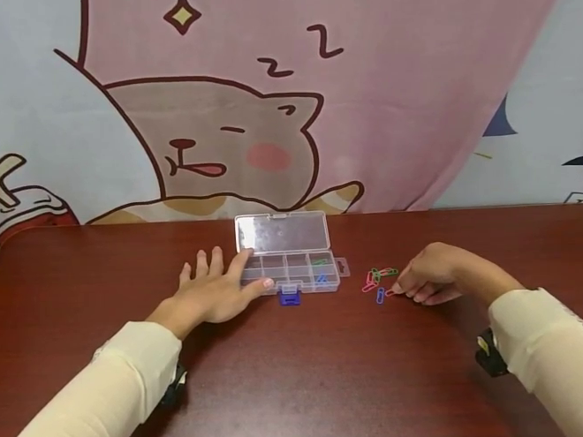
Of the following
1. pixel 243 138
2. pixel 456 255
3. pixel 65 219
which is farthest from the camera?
pixel 65 219

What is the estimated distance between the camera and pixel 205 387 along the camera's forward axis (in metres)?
0.464

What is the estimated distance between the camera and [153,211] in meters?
0.666

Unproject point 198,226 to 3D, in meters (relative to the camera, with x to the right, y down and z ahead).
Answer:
(-0.158, 0.016, 0.686)

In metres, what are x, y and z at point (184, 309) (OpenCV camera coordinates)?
(-0.117, 0.110, 0.442)

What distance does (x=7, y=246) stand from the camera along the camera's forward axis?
0.640 meters

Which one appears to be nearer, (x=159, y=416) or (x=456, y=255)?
(x=159, y=416)

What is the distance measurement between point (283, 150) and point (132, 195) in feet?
0.821

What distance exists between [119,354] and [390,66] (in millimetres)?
474

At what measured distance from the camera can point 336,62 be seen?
515 mm

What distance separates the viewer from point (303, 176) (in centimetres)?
64.1

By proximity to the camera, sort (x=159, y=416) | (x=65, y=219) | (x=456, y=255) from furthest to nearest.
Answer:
(x=65, y=219)
(x=456, y=255)
(x=159, y=416)

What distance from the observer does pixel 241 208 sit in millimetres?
691

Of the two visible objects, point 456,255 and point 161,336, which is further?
point 456,255

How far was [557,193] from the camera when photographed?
0.743 metres

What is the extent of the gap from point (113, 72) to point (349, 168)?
36.8 centimetres

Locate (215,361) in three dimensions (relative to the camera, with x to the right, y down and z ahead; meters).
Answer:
(-0.092, 0.191, 0.492)

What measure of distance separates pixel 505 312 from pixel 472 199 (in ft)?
1.171

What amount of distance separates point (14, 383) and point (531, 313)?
54.5 cm

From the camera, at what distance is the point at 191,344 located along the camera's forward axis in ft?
1.692

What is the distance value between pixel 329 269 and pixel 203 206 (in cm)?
23.3

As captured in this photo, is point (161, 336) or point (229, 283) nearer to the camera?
point (161, 336)

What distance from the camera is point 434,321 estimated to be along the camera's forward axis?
1.848 feet
